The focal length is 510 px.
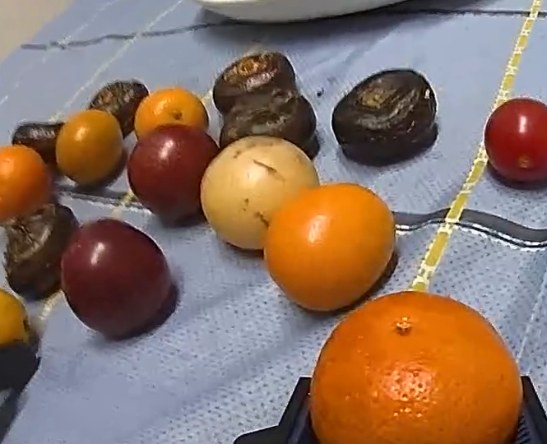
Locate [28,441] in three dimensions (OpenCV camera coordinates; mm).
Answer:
(-99, 77, 164)

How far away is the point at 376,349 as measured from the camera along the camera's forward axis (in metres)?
0.096

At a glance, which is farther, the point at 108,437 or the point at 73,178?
the point at 73,178

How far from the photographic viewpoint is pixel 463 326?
0.096 meters

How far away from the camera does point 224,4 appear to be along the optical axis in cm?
28.9

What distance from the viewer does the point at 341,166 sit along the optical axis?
7.86 inches

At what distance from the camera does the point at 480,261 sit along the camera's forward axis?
144 mm

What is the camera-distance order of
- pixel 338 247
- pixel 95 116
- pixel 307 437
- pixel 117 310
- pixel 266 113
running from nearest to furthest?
pixel 307 437 → pixel 338 247 → pixel 117 310 → pixel 266 113 → pixel 95 116

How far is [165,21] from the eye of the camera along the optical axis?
40.8 cm

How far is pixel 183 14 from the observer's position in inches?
15.95

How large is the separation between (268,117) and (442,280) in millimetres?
99

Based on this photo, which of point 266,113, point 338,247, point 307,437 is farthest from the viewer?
point 266,113

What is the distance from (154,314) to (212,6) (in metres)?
0.207

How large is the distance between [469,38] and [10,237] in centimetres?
24.4

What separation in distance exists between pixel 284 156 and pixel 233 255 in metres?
0.042

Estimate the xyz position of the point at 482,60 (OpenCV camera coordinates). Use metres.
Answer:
(0.096, -0.080, 0.220)

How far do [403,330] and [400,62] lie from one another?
0.177 meters

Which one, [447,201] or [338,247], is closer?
[338,247]

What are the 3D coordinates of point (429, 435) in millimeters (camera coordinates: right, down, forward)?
(27, 39, 84)

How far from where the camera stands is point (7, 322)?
0.601ft

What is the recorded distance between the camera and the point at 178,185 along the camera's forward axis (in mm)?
192

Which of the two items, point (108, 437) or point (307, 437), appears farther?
point (108, 437)
